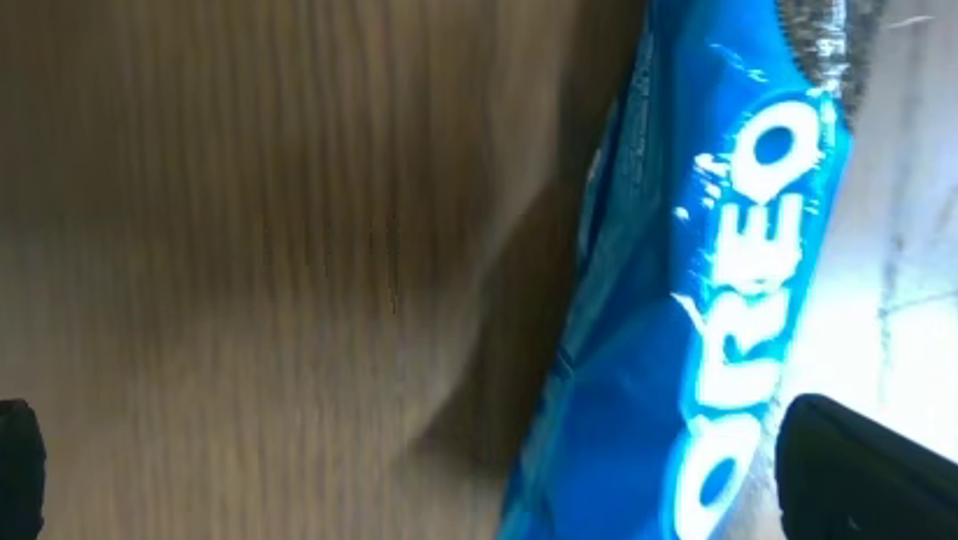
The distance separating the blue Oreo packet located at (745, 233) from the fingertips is 77 mm.
